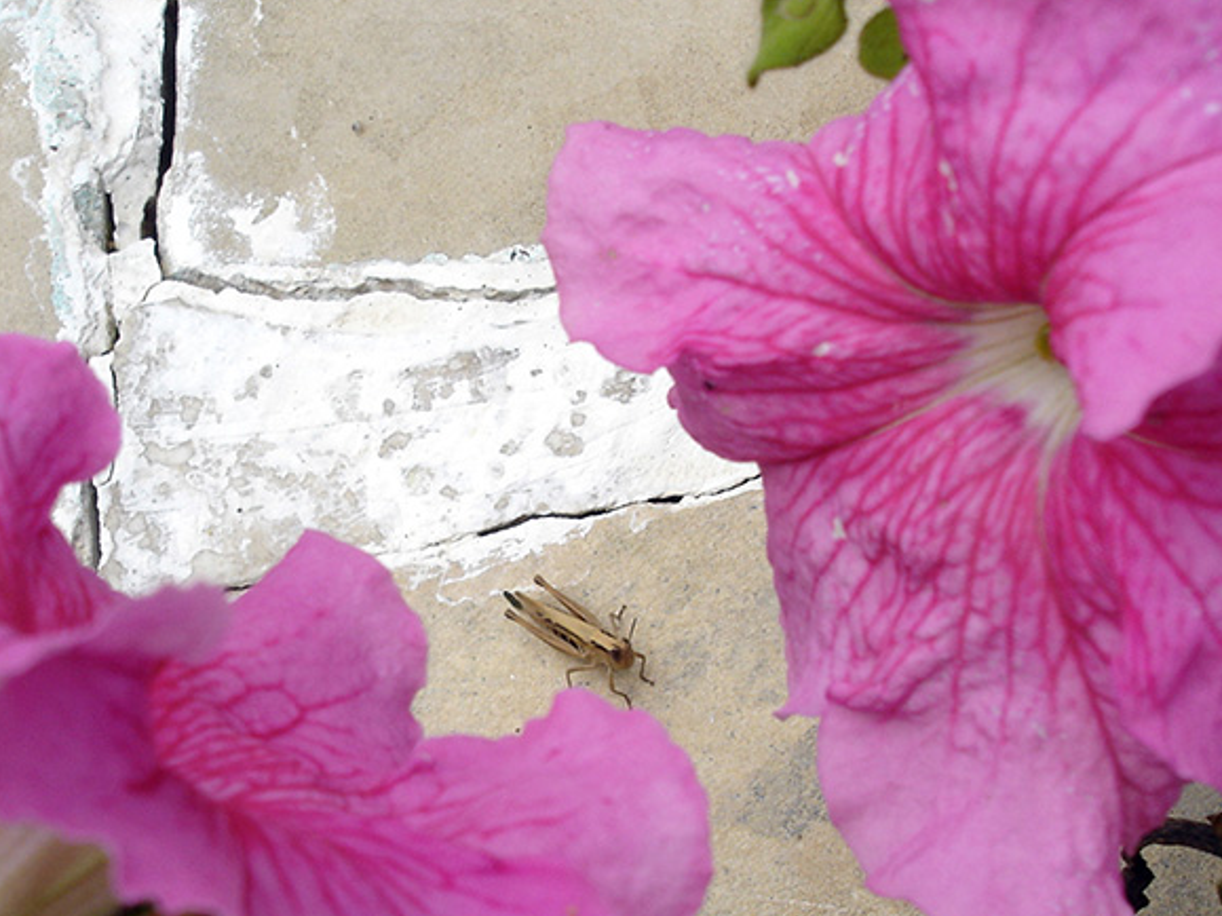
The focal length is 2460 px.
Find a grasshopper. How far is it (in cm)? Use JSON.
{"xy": [579, 636], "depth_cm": 33.7}
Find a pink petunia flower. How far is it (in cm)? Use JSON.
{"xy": [131, 784], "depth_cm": 18.1}
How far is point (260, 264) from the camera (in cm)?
38.5
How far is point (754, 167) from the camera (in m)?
0.226
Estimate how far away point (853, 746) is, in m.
0.225
